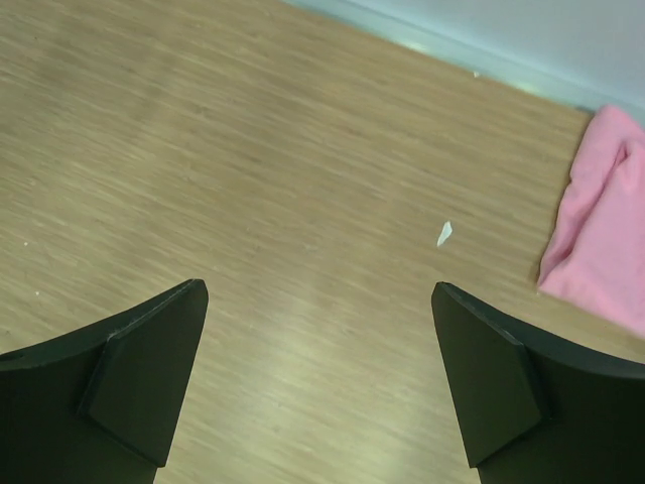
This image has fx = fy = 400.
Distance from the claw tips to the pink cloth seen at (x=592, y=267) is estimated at 0.38 m.
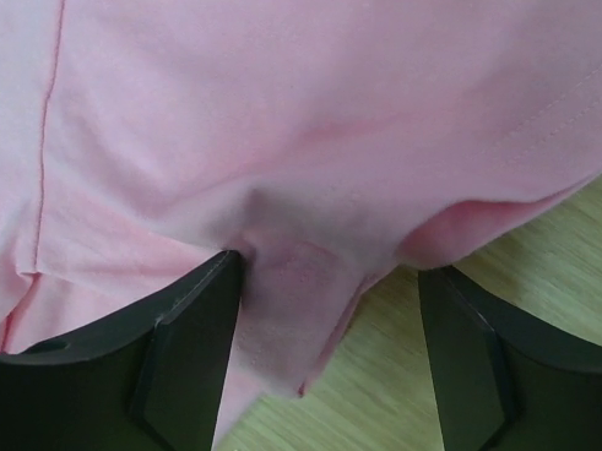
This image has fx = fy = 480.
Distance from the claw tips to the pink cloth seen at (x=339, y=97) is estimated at 0.05 m.
